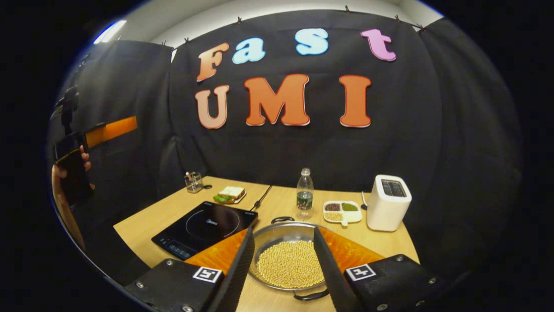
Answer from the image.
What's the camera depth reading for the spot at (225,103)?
89 cm
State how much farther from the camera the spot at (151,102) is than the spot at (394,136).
25 cm
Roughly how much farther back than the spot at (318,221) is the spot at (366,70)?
9 cm
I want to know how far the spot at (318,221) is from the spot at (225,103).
84 cm
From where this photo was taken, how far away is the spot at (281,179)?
91 cm
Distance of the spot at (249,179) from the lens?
95 cm
